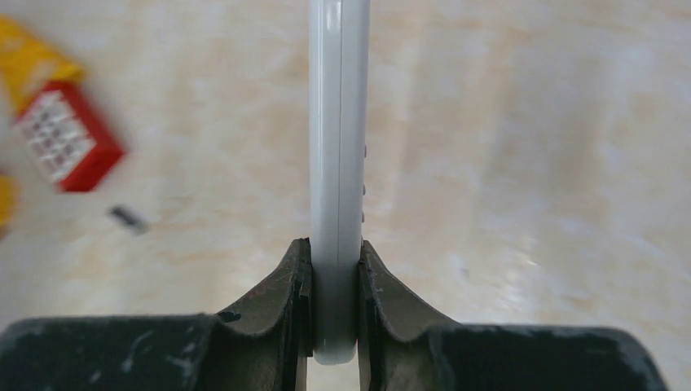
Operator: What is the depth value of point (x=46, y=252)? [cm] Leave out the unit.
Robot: 39.1
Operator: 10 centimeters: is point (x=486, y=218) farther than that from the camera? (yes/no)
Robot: Yes
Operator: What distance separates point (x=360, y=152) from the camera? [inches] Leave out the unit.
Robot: 4.1
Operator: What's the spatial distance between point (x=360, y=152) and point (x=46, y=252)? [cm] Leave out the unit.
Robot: 45.2
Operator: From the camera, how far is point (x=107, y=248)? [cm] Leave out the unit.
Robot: 37.0
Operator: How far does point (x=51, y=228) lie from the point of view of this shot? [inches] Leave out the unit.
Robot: 15.3
